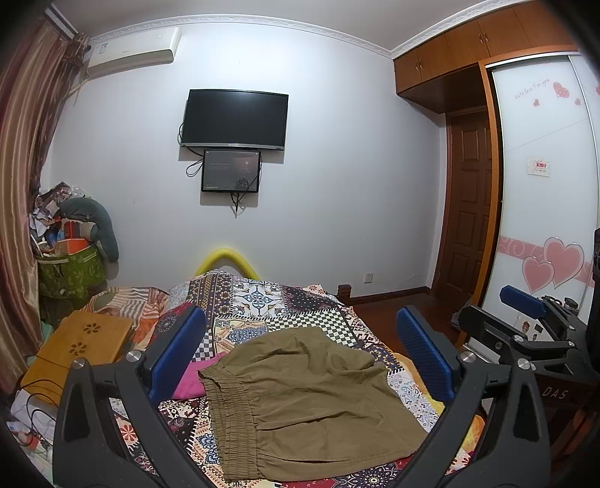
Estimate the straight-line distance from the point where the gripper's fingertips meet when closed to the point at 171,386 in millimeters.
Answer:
84

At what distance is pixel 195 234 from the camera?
59.61 inches

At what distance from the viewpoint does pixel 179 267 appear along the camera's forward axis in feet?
4.98

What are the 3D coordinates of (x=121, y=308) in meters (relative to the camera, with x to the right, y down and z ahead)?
(-0.790, 0.291, 0.759)

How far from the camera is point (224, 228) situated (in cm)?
157.2

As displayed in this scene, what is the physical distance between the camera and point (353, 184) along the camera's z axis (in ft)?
5.89

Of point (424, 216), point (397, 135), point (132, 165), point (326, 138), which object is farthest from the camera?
point (424, 216)

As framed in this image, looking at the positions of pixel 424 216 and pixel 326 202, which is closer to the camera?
pixel 326 202

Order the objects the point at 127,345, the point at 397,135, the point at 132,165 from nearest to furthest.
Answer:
1. the point at 127,345
2. the point at 132,165
3. the point at 397,135

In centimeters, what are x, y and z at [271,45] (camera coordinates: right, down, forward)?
(-23.3, -156.8, 133.9)

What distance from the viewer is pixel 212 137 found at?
4.425ft

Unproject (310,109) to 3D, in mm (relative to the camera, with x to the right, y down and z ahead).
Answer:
(72, -1017, 1558)

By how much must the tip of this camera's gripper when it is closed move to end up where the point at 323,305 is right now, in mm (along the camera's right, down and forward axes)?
(83, 201, 703)

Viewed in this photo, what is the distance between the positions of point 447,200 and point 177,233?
2.49 m

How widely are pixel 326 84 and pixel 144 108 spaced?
142.3cm

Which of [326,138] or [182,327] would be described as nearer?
[182,327]

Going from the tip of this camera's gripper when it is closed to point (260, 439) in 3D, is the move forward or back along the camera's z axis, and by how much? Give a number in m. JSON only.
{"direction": "forward", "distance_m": 0.132}

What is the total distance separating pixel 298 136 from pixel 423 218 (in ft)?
4.87

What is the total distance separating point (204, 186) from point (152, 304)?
0.84 meters

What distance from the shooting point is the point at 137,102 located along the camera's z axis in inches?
45.42

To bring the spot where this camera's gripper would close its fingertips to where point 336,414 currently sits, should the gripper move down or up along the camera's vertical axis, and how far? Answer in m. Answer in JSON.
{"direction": "down", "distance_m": 0.276}

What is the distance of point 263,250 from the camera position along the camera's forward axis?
5.559 feet

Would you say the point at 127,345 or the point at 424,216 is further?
the point at 424,216

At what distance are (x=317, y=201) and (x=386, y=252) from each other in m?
0.84

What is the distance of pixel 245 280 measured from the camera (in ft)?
3.07

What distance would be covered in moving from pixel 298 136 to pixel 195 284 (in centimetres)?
126.6

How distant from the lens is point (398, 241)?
2068mm
